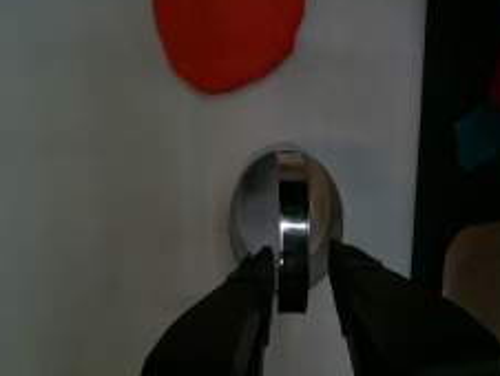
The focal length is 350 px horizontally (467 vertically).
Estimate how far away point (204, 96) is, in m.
0.188
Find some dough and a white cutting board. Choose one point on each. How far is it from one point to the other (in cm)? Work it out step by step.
Dough: pixel (231, 16), depth ≈ 17.7 cm
White cutting board: pixel (89, 202), depth ≈ 19.1 cm
Offset across the image ≈ 10.8 cm
Depth offset = 19.1 − 17.7 = 1.4 cm
Distance = √(offset across the image² + depth offset²) = √(10.8² + 1.4²) = 10.9 cm
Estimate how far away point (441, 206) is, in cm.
20.3
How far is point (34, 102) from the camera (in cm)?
18.4
